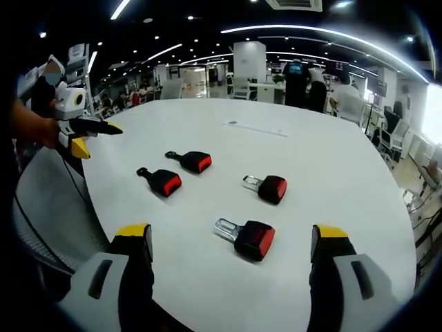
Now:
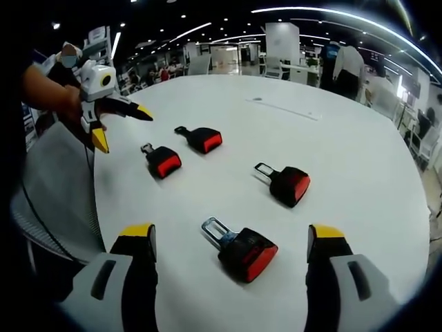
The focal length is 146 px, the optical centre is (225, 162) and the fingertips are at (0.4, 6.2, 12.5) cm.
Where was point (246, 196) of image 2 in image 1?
[240, 201]
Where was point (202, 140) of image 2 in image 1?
[196, 162]
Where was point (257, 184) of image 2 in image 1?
[247, 192]
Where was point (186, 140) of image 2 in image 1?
[179, 163]
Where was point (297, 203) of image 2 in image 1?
[280, 200]
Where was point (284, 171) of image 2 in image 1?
[266, 179]
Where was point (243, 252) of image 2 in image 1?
[252, 236]
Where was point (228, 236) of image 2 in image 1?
[237, 229]
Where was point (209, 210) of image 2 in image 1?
[215, 215]
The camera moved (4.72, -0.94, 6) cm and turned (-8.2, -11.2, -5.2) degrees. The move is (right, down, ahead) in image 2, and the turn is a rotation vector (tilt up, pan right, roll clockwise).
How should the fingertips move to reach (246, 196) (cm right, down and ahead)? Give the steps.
Same point in image 1: (240, 201)
Lens distortion: small
With the camera's turn undone = (240, 201) rotated by (8.2, 11.2, 5.2) degrees = (266, 183)
Disparity in x = 266 - 246 = 20 px
Pixels from centre = 266 - 225 = 41 px
Depth = (focal length * move right - pixels from centre * move ahead) / disparity = (146 * 4.72 - 41 * 6) / 20 = (689.12 - 246) / 20 = 443.12 / 20 = 22.2 cm
Right of the camera ~ 3.2 cm
Down from the camera ~ 5.3 cm
From the fingertips = (right, down, depth) - fingertips = (3.2, 5.3, 22.2) - (0.4, 6.2, 12.5) = (2.8, -0.9, 9.7) cm
If I closed now, would that point be between the fingertips? no
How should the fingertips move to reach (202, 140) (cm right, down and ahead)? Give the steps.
Same point in image 1: (196, 162)
Lens distortion: small
With the camera's turn undone = (196, 162) rotated by (8.2, 11.2, 5.2) degrees = (226, 140)
Disparity in x = 226 - 202 = 24 px
Pixels from centre = 226 - 225 = 1 px
Depth = (focal length * move right - pixels from centre * move ahead) / disparity = (146 * 4.72 - 1 * 6) / 24 = (689.12 - 6) / 24 = 683.12 / 24 = 28.5 cm
Right of the camera = (x - centre x) * depth / focal length = (202 - 225) * 28.5 / 146 = -4.5 cm
Down from the camera = (y - centre y) * depth / focal length = (140 - 162) * 28.5 / 146 = -4.3 cm
From the fingertips = (right, down, depth) - fingertips = (-4.5, -4.3, 28.5) - (0.4, 6.2, 12.5) = (-4.9, -10.5, 16.0) cm
If I closed now, would that point be between the fingertips? no
